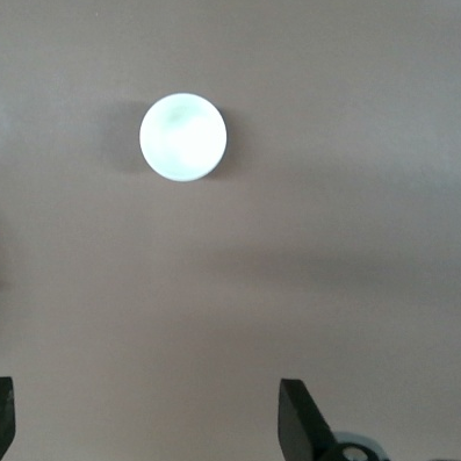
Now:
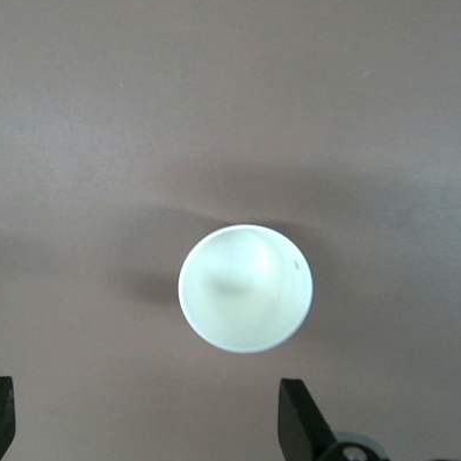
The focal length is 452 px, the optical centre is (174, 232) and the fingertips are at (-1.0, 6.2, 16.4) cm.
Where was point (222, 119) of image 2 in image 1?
[169, 35]
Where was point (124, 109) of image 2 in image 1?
[99, 32]
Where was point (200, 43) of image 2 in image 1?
out of view
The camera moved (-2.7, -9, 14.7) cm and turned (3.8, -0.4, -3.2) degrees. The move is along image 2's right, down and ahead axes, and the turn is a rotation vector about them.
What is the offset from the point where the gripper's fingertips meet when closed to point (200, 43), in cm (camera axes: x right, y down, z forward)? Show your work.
Match in image 1: out of view, so can't triangulate
Estimated depth ~ 32.7 cm
Right of the camera = (x - centre x) * depth / focal length = (200 - 174) * 32.7 / 452 = 1.9 cm
Down from the camera = (y - centre y) * depth / focal length = (43 - 232) * 32.7 / 452 = -13.7 cm
Offset = (right, down, depth) - fingertips = (1.9, -13.7, 32.7) - (-1.0, 6.2, 16.4) = (2.9, -19.9, 16.3) cm
Would closing now pinch that exact spot? no
